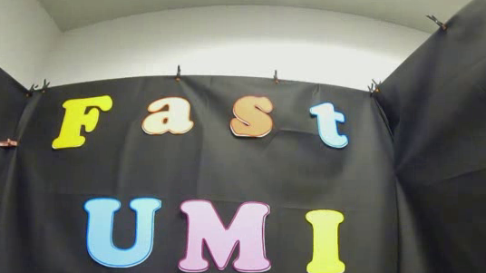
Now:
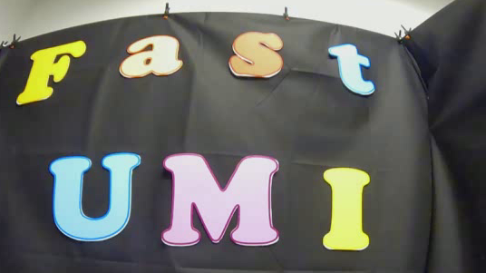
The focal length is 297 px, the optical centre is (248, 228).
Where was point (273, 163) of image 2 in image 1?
[265, 208]
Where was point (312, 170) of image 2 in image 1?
[296, 213]
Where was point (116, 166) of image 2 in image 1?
[141, 208]
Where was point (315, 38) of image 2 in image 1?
[299, 99]
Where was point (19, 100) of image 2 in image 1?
[54, 144]
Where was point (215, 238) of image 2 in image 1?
[220, 266]
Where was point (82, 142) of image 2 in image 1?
[113, 187]
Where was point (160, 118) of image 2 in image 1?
[176, 169]
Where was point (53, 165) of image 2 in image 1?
[88, 204]
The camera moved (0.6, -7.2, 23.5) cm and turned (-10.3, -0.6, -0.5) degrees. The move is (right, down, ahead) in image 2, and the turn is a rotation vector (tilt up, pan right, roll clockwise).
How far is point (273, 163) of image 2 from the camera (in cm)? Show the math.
Same point in image 1: (265, 208)
Lens distortion: too large to triangulate
Depth ≈ 90.3 cm
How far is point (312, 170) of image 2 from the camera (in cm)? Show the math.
Same point in image 1: (296, 213)
Lens distortion: too large to triangulate
Depth ≈ 91.4 cm
